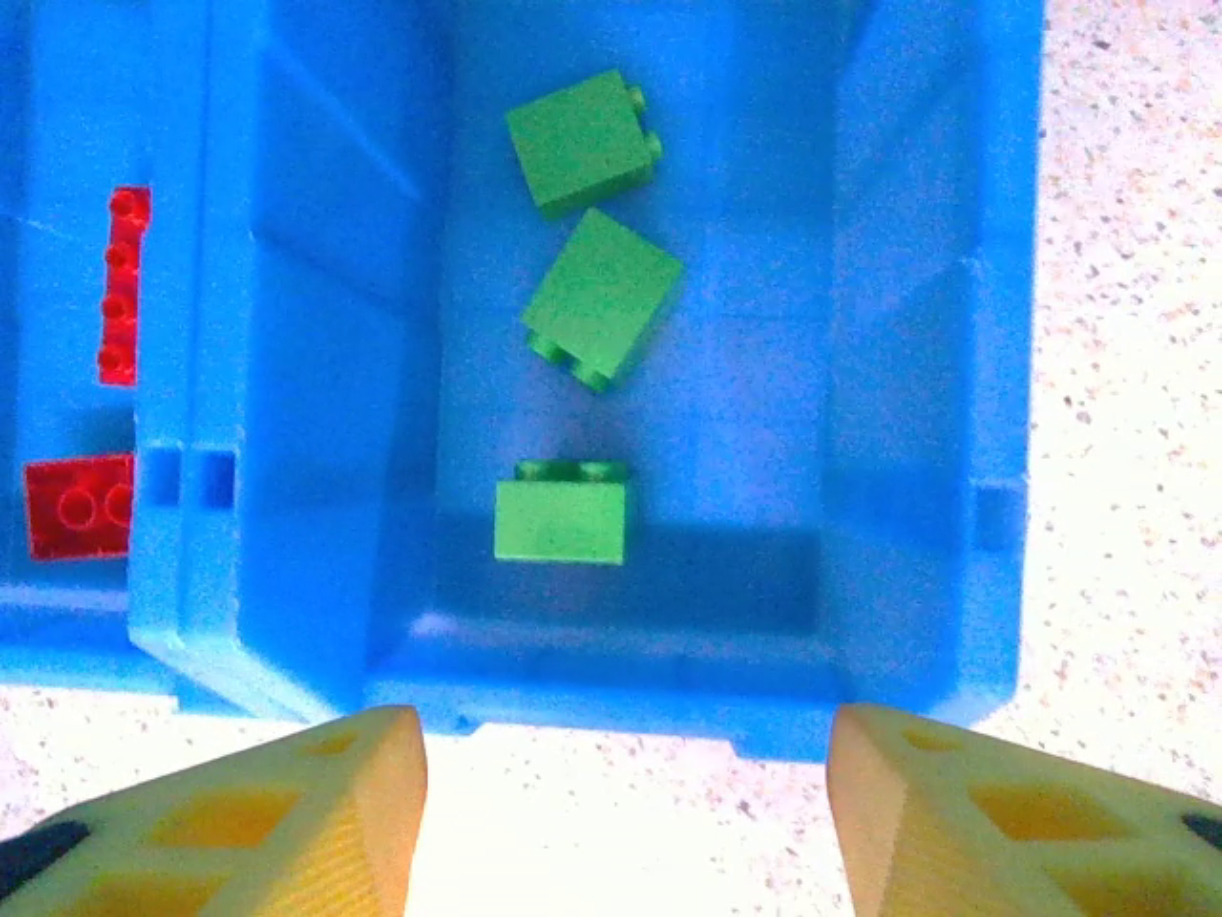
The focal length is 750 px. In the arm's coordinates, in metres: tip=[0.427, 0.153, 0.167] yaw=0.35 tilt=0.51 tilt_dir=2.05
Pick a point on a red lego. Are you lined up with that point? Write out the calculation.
Red lego: at (79, 497)
Where the gripper would land: (655, 593)
Gap right in the picture ~ -0.181 m
Gap up in the picture ~ 0.033 m
Picture right, in the arm's axes = (cos(yaw), sin(yaw)) = (cos(0.35), sin(0.35)) = (0.939, 0.343)
Picture up, in the arm's axes = (-sin(yaw), cos(yaw)) = (-0.343, 0.939)
Move = gap right * picture right + gap up * picture up = -0.181 * (0.939, 0.343) + 0.033 * (-0.343, 0.939) = (-0.181, -0.031) m
Goal = tip + move = (0.427, 0.153) + (-0.181, -0.031) = (0.246, 0.122) m
Length of the move = sqrt((-0.181)**2 + (-0.031)**2) = 0.184 m
Lined up (within 0.02 m)? 0.184 >= 0.02, so no
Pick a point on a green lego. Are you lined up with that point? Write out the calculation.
Green lego: at (583, 148)
Where the gripper would land: (655, 593)
Gap right in the picture ~ -0.020 m
Gap up in the picture ~ 0.138 m
Picture right, in the arm's axes = (cos(yaw), sin(yaw)) = (cos(0.35), sin(0.35)) = (0.939, 0.343)
Picture up, in the arm's axes = (-sin(yaw), cos(yaw)) = (-0.343, 0.939)
Move = gap right * picture right + gap up * picture up = -0.020 * (0.939, 0.343) + 0.138 * (-0.343, 0.939) = (-0.066, 0.123) m
Goal = tip + move = (0.427, 0.153) + (-0.066, 0.123) = (0.361, 0.276) m
Length of the move = sqrt((-0.066)**2 + 0.123**2) = 0.140 m
Lined up (within 0.02 m)? 0.140 >= 0.02, so no
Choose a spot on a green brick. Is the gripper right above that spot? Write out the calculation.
Green brick: at (562, 511)
Where the gripper would land: (655, 593)
Gap right in the picture ~ -0.019 m
Gap up in the picture ~ 0.028 m
Picture right, in the arm's axes = (cos(yaw), sin(yaw)) = (cos(0.35), sin(0.35)) = (0.939, 0.343)
Picture up, in the arm's axes = (-sin(yaw), cos(yaw)) = (-0.343, 0.939)
Move = gap right * picture right + gap up * picture up = -0.019 * (0.939, 0.343) + 0.028 * (-0.343, 0.939) = (-0.027, 0.020) m
Goal = tip + move = (0.427, 0.153) + (-0.027, 0.020) = (0.400, 0.173) m
Length of the move = sqrt((-0.027)**2 + 0.020**2) = 0.034 m
Lined up (within 0.02 m)? 0.034 >= 0.02, so no
